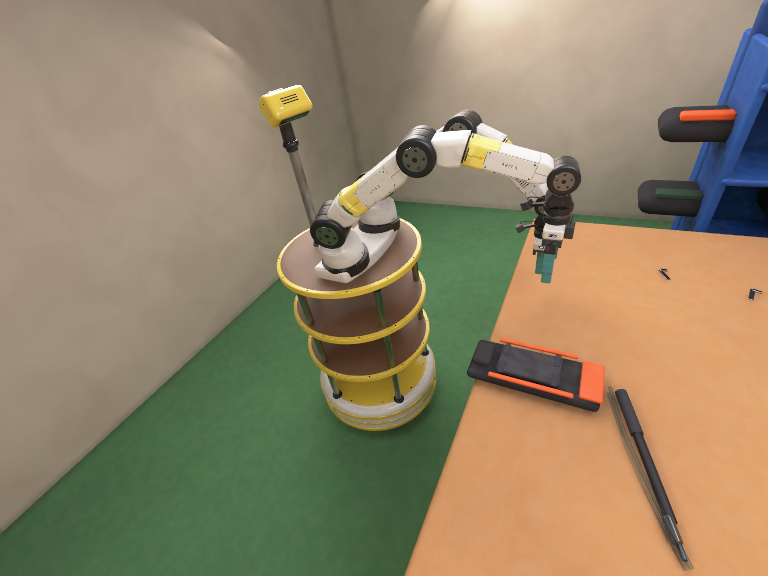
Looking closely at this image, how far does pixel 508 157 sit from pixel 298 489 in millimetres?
1583

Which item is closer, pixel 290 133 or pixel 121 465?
pixel 290 133

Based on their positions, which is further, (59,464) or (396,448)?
(59,464)

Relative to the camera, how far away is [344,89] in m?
3.34

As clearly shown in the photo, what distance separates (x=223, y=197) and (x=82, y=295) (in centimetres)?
98.0

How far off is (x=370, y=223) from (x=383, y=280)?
0.914 feet

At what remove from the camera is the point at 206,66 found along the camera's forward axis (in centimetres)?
216.1

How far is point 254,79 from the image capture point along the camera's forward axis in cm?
247.3

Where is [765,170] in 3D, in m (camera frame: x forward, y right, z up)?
(1.417, 1.477, 0.455)

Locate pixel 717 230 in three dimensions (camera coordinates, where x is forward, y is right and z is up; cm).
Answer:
(170.2, 155.0, 26.7)

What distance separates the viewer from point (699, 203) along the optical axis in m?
1.60

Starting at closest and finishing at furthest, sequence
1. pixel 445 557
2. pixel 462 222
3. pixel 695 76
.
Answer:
1. pixel 445 557
2. pixel 695 76
3. pixel 462 222

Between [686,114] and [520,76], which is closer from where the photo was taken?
[686,114]

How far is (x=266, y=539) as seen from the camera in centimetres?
149.3

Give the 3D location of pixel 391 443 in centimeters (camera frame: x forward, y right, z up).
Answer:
(173.6, 3.6, -73.8)

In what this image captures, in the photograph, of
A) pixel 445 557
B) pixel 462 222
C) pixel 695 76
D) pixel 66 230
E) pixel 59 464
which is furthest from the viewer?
pixel 462 222

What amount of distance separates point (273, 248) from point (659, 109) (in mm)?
2887

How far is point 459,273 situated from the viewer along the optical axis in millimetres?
2694

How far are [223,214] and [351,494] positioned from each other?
1.87m

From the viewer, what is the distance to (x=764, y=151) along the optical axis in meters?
1.54

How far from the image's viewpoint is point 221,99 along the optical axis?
89.89 inches

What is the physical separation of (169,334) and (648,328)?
2.41 m

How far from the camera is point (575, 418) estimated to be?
3.118 ft
